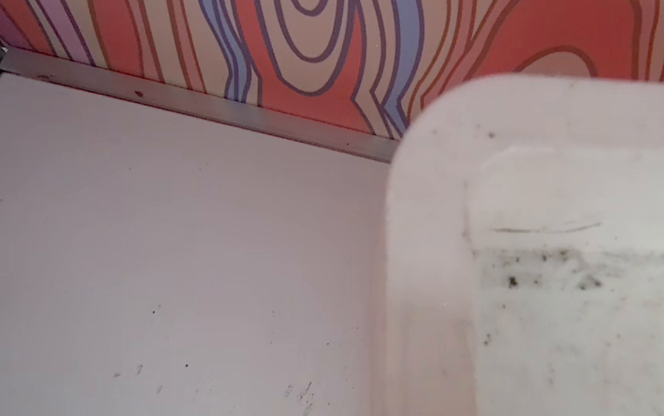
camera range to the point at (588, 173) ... 10 centimeters
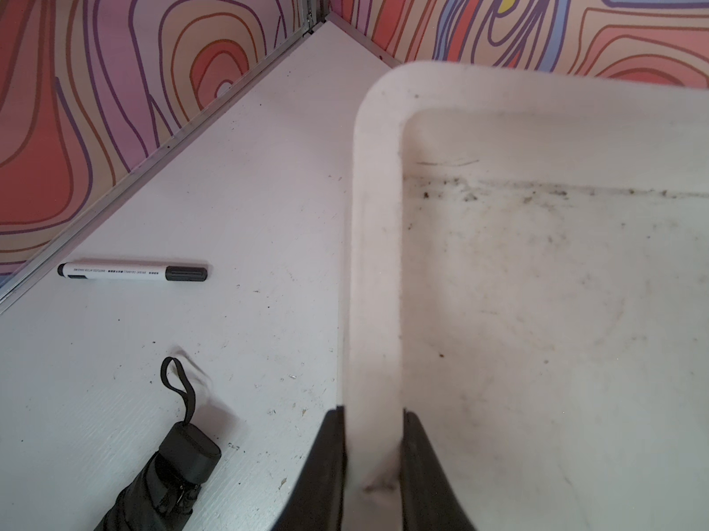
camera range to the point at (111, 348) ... 32 centimeters
